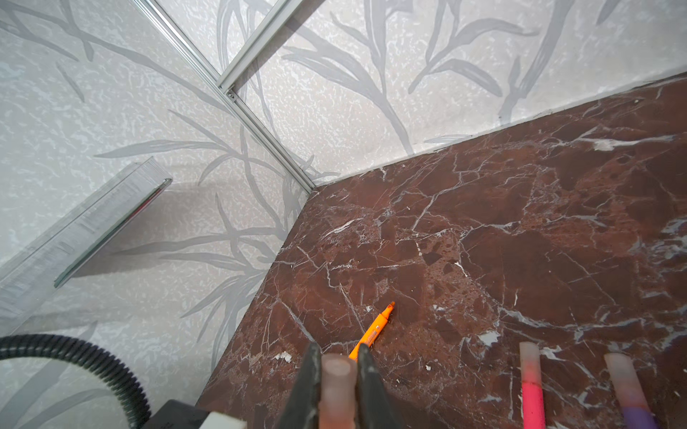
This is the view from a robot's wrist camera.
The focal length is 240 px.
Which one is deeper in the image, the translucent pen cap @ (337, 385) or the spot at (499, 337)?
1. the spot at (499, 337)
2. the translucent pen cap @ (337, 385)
1
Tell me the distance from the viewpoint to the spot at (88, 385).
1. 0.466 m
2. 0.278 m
1
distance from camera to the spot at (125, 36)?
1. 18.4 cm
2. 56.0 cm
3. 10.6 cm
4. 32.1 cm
2
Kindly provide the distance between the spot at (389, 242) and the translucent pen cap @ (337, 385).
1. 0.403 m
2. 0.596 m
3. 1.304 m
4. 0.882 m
1
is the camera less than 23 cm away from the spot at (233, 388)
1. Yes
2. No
2
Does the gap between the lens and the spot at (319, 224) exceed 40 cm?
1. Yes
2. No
1
